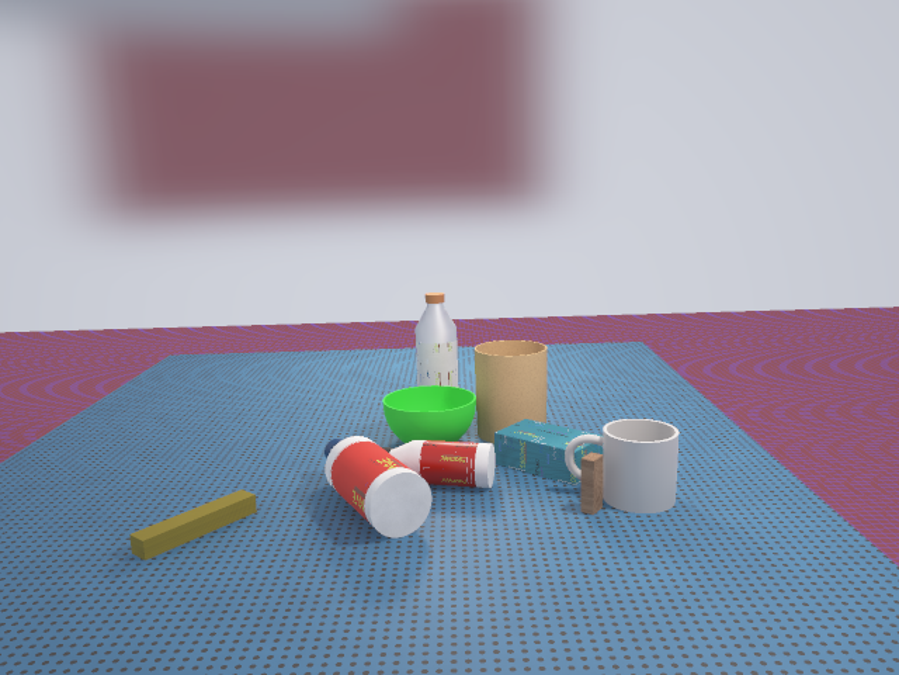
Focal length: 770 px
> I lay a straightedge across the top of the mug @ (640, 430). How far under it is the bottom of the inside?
75 mm
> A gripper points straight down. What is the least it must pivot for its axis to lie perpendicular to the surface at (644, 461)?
90°
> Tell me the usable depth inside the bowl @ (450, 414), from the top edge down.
60 mm
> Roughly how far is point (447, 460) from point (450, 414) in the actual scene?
112 mm
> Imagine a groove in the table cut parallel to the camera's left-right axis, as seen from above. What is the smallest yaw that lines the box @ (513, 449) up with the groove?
41°
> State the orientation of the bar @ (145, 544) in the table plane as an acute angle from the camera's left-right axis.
52°
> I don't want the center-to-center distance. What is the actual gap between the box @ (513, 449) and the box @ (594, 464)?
53 mm
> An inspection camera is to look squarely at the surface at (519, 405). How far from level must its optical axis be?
1°
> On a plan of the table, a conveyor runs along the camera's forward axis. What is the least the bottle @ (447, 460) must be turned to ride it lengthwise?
77°
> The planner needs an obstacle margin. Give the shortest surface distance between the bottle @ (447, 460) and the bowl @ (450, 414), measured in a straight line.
51 mm
